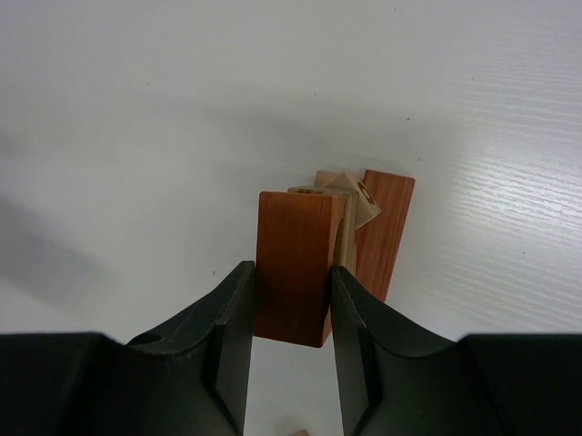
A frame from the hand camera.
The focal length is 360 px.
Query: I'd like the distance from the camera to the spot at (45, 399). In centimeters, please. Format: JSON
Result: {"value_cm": 3.1}
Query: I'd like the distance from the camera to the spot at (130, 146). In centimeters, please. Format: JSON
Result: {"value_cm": 29.4}
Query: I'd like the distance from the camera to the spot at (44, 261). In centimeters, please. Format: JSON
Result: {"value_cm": 34.8}
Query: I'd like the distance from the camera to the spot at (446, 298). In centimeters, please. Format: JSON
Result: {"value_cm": 22.1}
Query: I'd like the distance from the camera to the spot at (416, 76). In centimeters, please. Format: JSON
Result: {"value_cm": 21.2}
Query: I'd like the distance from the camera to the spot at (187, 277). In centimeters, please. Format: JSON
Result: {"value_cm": 28.9}
